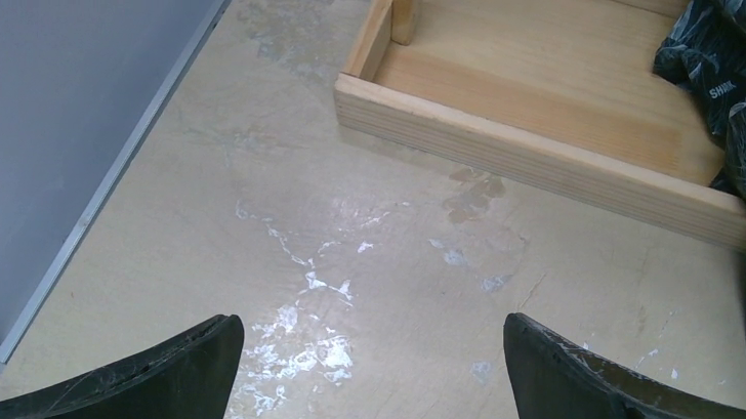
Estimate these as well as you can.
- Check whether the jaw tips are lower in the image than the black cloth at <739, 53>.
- yes
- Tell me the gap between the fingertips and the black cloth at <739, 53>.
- 41.9 cm
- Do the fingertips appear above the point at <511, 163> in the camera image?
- no
